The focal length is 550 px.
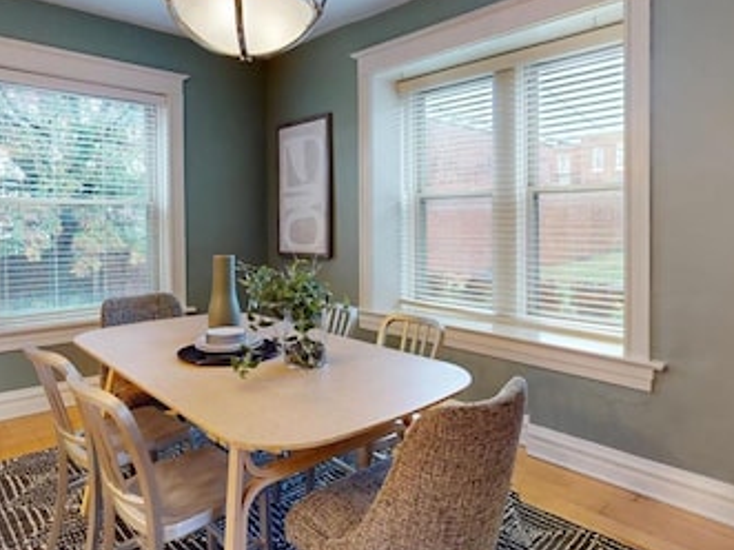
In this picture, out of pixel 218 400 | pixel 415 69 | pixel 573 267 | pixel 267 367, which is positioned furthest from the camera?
pixel 415 69

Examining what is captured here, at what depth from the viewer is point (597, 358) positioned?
253 centimetres

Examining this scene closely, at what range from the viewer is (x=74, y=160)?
357 cm

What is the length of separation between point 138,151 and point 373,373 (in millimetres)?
2828

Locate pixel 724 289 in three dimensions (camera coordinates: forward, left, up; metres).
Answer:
(2.14, -1.43, -0.05)

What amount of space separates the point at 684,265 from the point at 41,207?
361 cm

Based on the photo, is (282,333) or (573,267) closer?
(282,333)

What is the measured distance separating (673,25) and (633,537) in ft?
6.78

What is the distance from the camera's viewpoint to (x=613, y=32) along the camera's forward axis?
250 cm

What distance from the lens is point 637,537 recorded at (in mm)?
2146

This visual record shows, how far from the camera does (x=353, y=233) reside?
12.4 ft

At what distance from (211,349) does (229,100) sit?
2.72 meters

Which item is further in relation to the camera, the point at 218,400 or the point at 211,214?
the point at 211,214

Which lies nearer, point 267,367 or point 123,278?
point 267,367

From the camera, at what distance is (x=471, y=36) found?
291 cm

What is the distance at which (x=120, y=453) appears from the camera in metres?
1.98

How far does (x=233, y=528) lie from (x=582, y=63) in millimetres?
2562

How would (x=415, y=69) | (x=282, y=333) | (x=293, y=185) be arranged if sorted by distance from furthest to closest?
(x=293, y=185) → (x=415, y=69) → (x=282, y=333)

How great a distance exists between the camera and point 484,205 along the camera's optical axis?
3216 mm

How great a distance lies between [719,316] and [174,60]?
12.2 ft

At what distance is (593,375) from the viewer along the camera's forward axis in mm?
2574

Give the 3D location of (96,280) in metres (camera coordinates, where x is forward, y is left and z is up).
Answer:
(3.75, 1.81, -0.02)

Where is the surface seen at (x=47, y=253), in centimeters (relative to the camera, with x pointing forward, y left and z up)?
(355, 202, 15)
